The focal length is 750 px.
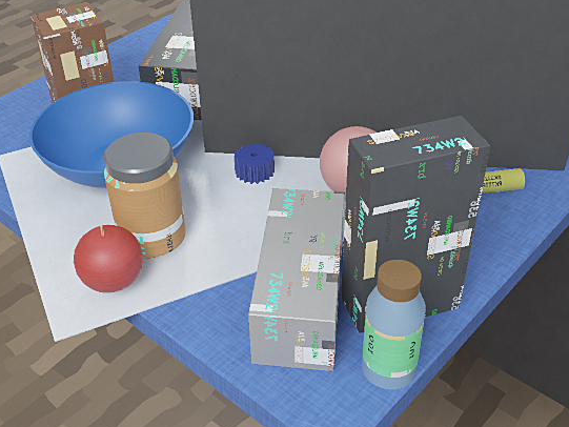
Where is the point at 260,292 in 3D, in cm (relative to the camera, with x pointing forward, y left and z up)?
(58.6, 1.9, -6.2)

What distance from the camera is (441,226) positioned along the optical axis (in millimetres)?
581

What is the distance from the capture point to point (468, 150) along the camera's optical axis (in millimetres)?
539

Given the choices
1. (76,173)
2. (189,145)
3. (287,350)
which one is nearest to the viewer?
(287,350)

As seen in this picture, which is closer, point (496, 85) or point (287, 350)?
point (287, 350)

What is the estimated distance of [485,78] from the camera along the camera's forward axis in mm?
737

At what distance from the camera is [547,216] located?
0.744 metres

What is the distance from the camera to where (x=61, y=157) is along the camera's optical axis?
80.2cm

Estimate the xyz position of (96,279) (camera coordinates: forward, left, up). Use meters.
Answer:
(0.636, 0.162, -0.057)

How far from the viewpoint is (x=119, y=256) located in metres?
0.636

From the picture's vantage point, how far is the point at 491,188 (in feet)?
2.489

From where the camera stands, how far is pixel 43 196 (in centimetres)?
77.7

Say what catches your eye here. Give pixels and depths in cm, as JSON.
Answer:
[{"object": "jar", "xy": [145, 191], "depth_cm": 64.5}, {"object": "box", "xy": [298, 281], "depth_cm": 59.5}, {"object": "gear", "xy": [253, 163], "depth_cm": 77.7}, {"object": "bottle", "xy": [393, 326], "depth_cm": 54.4}]

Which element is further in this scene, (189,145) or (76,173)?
(189,145)

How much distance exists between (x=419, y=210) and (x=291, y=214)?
0.437ft

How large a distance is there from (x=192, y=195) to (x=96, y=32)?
219 millimetres

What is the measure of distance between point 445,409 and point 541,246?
944 mm

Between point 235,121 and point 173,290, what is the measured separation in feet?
0.718
